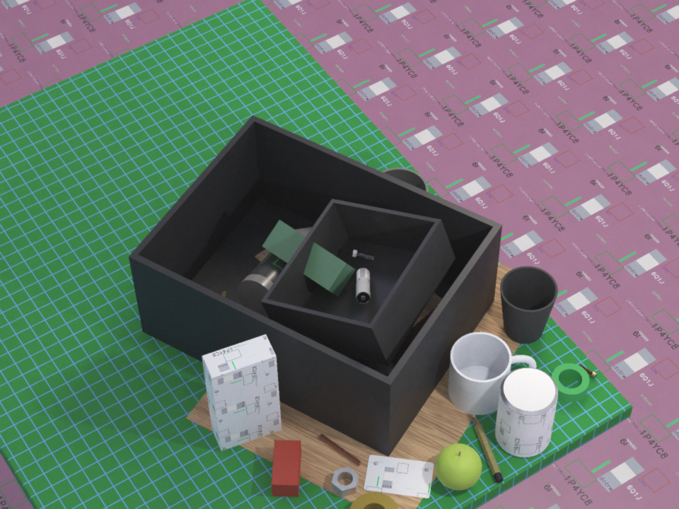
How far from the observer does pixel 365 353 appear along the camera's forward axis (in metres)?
2.01

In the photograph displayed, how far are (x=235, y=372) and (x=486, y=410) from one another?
36.3 cm

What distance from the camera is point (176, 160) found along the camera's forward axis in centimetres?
241.4

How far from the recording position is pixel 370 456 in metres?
2.08

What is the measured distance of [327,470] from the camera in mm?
2067

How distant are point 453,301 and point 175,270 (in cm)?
41.1

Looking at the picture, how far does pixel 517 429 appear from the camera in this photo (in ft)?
6.64

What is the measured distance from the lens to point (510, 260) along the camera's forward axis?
337.7cm

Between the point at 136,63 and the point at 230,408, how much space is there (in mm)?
758

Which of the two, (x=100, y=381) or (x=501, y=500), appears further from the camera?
(x=501, y=500)

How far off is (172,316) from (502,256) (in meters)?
1.38

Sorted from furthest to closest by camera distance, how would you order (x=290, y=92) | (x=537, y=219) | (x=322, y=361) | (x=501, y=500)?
1. (x=537, y=219)
2. (x=501, y=500)
3. (x=290, y=92)
4. (x=322, y=361)

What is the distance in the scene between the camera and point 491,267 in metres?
2.15

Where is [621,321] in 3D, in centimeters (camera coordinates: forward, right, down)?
(327.2, 58.7, 13.9)

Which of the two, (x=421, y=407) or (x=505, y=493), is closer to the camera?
(x=421, y=407)

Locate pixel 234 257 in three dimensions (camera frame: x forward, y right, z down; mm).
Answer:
(2289, -153, 5)

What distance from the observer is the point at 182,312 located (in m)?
2.11
